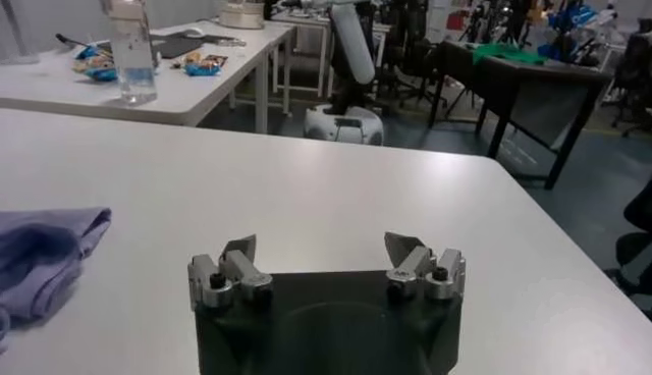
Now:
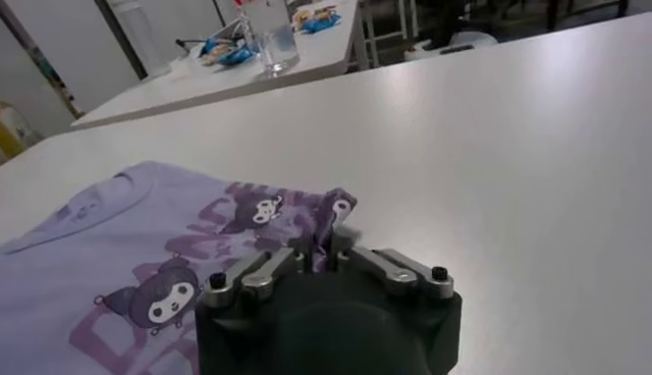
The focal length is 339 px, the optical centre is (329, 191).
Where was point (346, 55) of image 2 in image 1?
[197, 107]
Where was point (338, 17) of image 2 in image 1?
[218, 70]
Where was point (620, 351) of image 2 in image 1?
[153, 340]
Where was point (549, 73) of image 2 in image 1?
[295, 171]
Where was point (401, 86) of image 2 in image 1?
[203, 149]
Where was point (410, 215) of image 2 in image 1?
[117, 247]
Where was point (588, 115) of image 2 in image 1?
[282, 206]
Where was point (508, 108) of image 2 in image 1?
[248, 188]
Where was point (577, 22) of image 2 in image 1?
[448, 128]
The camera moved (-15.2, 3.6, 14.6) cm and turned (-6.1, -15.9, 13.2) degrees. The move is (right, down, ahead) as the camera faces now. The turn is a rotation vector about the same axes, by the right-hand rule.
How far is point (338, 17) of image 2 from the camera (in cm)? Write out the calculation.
In image 1: (218, 70)
Lens distortion: small
With the camera's turn undone = (218, 70) rotated by (6.1, 15.9, -13.2) degrees = (285, 54)
Disparity in x = 285 - 338 = -53 px
Pixels from centre = 285 - 329 = -44 px
Depth = (focal length × move right - pixels from centre × move ahead) / disparity = (339 × (-15.2) - (-44) × 14.6) / (-53) = (-5152.8 - (-642.4)) / (-53) = -4510.4 / (-53) = 85.1 cm
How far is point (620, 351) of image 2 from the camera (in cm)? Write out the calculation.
In image 1: (153, 340)
Lens distortion: small
With the camera's turn undone = (153, 340) rotated by (6.1, 15.9, -13.2) degrees = (293, 310)
Disparity in x = 293 - 620 = -327 px
Pixels from centre = 293 - 329 = -36 px
Depth = (focal length × move right - pixels from centre × move ahead) / disparity = (339 × (-15.2) - (-36) × 14.6) / (-327) = (-5152.8 - (-525.6)) / (-327) = -4627.2 / (-327) = 14.2 cm
